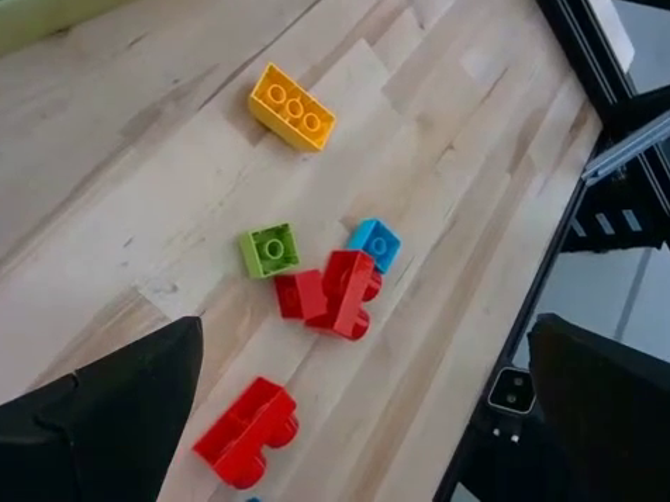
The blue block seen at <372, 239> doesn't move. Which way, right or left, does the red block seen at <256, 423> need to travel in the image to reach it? right
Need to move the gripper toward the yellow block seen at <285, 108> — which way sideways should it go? left
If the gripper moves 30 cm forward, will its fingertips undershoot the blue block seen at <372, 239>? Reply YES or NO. NO
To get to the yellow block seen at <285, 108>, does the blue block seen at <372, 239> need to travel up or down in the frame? up
